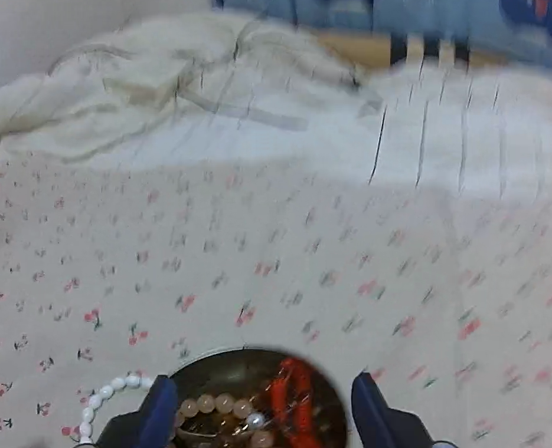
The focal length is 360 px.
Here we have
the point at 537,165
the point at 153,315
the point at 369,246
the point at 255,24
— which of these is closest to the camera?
the point at 153,315

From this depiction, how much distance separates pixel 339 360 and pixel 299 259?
95mm

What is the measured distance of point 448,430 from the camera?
0.506 feet

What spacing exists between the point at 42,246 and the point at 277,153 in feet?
0.963

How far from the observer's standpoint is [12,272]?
284mm

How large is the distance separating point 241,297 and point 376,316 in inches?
3.80

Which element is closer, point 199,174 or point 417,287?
point 417,287

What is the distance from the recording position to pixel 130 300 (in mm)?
253

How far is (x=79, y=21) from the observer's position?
0.700m

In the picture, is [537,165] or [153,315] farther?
[537,165]

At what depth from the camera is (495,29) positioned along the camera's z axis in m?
0.662

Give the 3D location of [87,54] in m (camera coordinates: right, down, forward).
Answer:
(-0.384, -0.378, 0.636)

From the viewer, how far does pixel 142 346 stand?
221 millimetres

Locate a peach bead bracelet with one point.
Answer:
(216, 404)

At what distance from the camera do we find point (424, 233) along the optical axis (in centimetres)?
28.7

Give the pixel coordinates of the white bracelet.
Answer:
[108, 393]

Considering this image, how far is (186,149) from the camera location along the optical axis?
1.664ft

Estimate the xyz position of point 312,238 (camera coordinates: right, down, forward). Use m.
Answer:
(0.030, 0.012, 0.301)

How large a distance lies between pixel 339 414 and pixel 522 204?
305 millimetres
